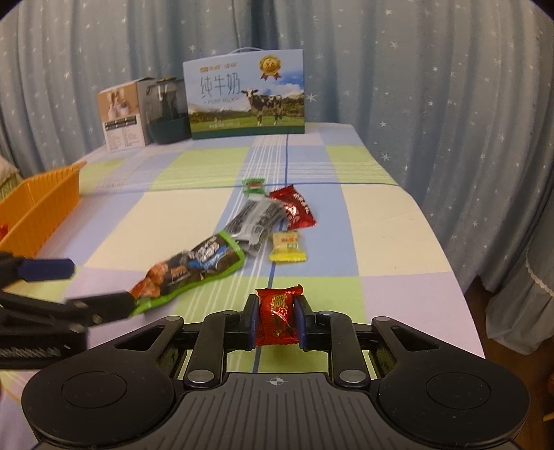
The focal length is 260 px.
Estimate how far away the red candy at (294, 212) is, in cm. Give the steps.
Physical span ≈ 5.0 cm
Endpoints: (281, 188), (303, 227)
Span in the image = sqrt((303 - 281)^2 + (227 - 188)^2) = 45 px
Depth = focal length * physical span / span in the image = 260 * 5.0 / 45 = 28.9 cm
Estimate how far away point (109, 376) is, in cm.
4.9
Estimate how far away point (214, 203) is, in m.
0.324
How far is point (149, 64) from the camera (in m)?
0.620
